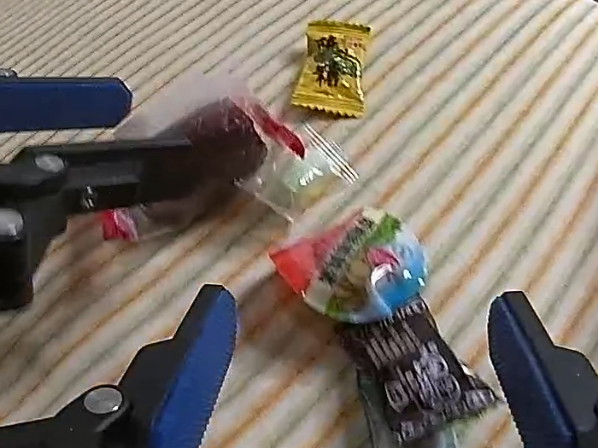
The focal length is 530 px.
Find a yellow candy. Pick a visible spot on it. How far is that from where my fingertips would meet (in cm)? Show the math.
Where the fingertips would meet: at (362, 310), depth ≈ 12.9 cm
Yellow candy: at (331, 68), depth ≈ 20.9 cm
Forward = object depth − fingertip depth = 20.9 − 12.9 = 8.0 cm
Right of the fingertips ≈ -1.2 cm
Down from the fingertips ≈ -7.6 cm
Straight-line distance = √(forward² + right² + down²) = √(8.0² + (-1.2)² + (-7.6)²) = 11.1 cm
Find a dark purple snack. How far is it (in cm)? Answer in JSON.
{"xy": [217, 148], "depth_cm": 16.5}
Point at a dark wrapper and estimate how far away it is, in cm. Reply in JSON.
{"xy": [413, 378], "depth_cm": 12.8}
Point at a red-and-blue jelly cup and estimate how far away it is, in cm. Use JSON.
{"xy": [360, 264], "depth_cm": 14.5}
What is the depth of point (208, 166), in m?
0.165
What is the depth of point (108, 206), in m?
0.122
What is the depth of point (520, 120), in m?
0.199
